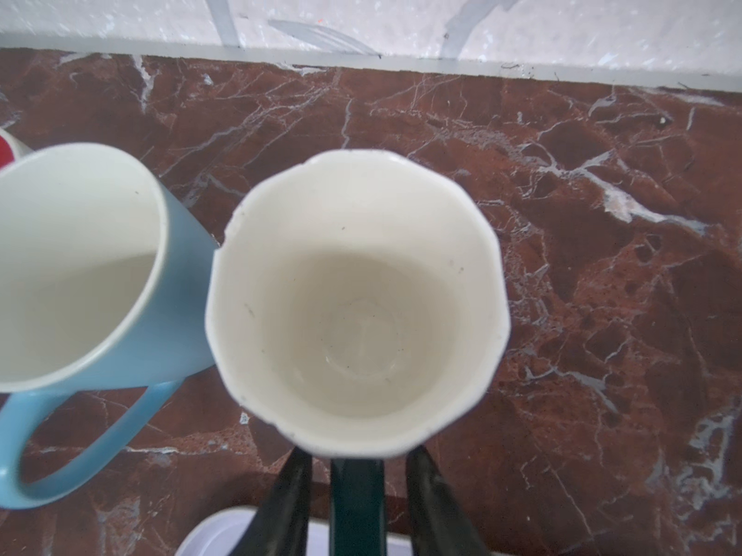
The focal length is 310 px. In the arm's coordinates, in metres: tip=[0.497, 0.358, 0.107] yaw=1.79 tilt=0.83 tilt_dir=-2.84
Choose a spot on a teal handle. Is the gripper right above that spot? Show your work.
Teal handle: at (356, 500)
Where the gripper would land: (351, 459)
Error right in the image ≈ 0.002 m
Error up in the image ≈ -0.008 m
Image right, in the arm's axes = (cos(yaw), sin(yaw)) = (cos(1.79), sin(1.79)) = (-0.217, 0.976)
Image up, in the arm's axes = (-sin(yaw), cos(yaw)) = (-0.976, -0.217)
Move = error right * image right + error up * image up = 0.002 * (-0.217, 0.976) + (-0.008) * (-0.976, -0.217) = (0.007, 0.004) m
New position = tip + move = (0.497, 0.358) + (0.007, 0.004) = (0.504, 0.362) m
Length of the move = sqrt(0.007^2 + 0.004^2) = 0.008 m
Lined up (within 0.02 m)? 0.008 < 0.02, so yes
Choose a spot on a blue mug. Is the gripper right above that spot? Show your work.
Blue mug: at (66, 270)
Where the gripper would land: (351, 459)
Error right in the image ≈ -0.131 m
Error up in the image ≈ 0.069 m
Image right, in the arm's axes = (cos(yaw), sin(yaw)) = (cos(1.79), sin(1.79)) = (-0.217, 0.976)
Image up, in the arm's axes = (-sin(yaw), cos(yaw)) = (-0.976, -0.217)
Move = error right * image right + error up * image up = -0.131 * (-0.217, 0.976) + 0.069 * (-0.976, -0.217) = (-0.039, -0.143) m
New position = tip + move = (0.497, 0.358) + (-0.039, -0.143) = (0.458, 0.215) m
Length of the move = sqrt((-0.039)^2 + (-0.143)^2) = 0.148 m
Lined up (within 0.02 m)? 0.148 >= 0.02, so no
